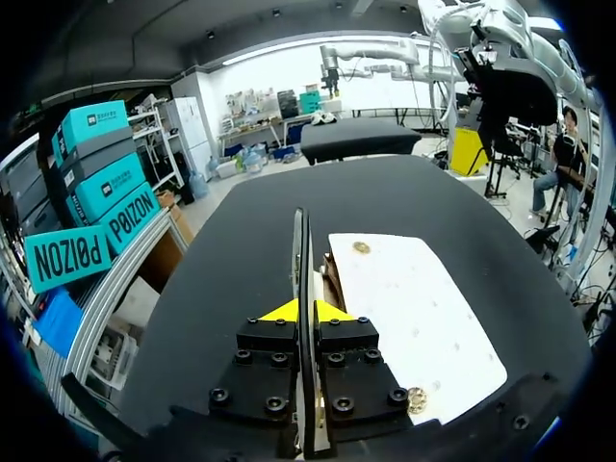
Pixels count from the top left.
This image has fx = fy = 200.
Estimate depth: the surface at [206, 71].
Around 3.68 metres.
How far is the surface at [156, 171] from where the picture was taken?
Around 2.71 metres.
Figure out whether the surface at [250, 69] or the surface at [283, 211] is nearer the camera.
The surface at [283, 211].
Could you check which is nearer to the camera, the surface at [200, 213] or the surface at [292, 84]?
The surface at [200, 213].
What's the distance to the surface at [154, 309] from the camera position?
Around 0.27 metres.
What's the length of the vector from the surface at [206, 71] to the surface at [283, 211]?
Around 5.84 metres.
